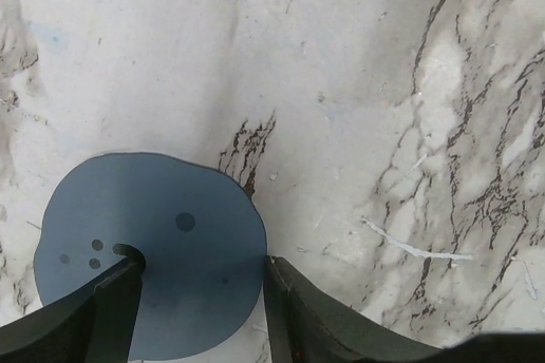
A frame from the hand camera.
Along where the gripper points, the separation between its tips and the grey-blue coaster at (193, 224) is 1.0 cm.
